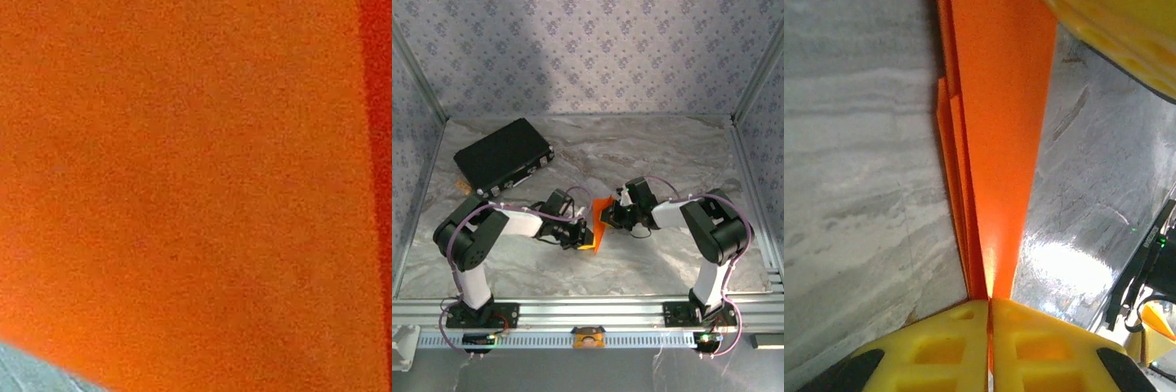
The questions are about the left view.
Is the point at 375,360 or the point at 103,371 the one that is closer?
the point at 375,360

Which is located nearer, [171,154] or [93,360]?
[171,154]

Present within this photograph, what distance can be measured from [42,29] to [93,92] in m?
0.013

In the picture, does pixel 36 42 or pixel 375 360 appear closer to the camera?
pixel 375 360

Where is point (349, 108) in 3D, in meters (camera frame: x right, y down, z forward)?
(0.015, -0.008, 0.062)

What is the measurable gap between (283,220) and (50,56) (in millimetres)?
44

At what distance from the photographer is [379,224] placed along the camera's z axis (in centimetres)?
6.3

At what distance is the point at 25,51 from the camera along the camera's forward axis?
3.76 inches

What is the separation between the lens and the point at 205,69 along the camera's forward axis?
0.073 meters

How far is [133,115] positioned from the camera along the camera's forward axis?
0.082 meters

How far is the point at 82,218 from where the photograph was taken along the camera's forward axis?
0.095 m

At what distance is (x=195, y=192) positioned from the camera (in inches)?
3.08

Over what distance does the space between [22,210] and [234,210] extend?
4.4 centimetres

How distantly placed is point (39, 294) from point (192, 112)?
1.86 inches

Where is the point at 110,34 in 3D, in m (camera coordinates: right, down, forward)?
(-0.011, -0.020, 0.082)

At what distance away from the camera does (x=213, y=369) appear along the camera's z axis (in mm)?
82

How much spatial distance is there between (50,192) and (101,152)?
15mm

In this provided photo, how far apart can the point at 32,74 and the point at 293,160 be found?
0.154 feet

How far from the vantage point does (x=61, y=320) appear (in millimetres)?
103

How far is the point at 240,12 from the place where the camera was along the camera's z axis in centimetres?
6.8

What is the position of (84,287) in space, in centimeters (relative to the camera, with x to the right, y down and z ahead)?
(-1.8, 1.4, 9.7)
